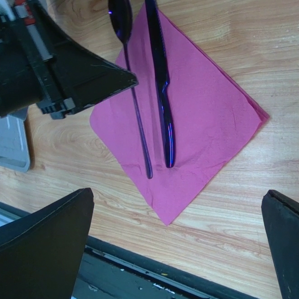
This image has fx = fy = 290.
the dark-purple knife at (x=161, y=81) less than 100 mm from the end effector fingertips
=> no
